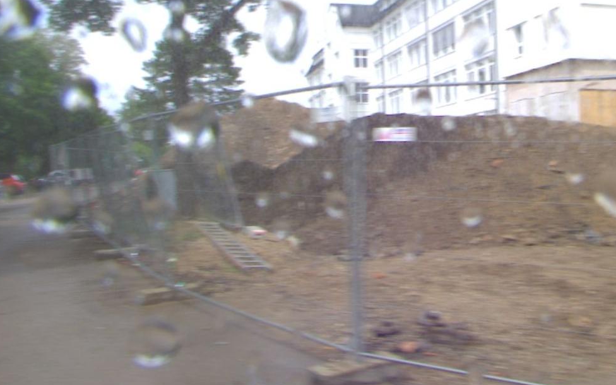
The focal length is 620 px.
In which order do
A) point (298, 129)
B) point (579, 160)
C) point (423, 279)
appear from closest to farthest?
point (423, 279) < point (579, 160) < point (298, 129)

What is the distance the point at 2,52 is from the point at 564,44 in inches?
967

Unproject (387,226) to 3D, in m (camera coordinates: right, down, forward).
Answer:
(1.41, 0.58, 10.81)

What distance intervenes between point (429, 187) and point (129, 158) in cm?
513

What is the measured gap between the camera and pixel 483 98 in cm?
4635

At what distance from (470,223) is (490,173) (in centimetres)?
132

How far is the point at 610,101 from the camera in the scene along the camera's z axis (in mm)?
30335

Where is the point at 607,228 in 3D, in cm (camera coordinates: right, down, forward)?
(497, 58, 973)

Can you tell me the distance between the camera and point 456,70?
51.5 meters

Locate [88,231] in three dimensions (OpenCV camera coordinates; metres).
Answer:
(-4.43, 0.77, 13.53)

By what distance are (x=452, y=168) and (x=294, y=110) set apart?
658 inches

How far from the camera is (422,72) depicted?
58.5 metres

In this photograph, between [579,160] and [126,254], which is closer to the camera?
[126,254]

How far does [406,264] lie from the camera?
844 centimetres

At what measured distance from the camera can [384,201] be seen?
37.6 ft

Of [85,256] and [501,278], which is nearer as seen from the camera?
[501,278]

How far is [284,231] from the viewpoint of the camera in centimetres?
1230

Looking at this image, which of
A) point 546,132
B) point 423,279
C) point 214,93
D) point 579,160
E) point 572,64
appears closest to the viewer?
point 423,279

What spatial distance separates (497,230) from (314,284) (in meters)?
3.85

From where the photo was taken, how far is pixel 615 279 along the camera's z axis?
6.87 m

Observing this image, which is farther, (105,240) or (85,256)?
(105,240)

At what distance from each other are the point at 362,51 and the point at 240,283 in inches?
2703

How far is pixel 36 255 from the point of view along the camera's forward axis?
1099 cm
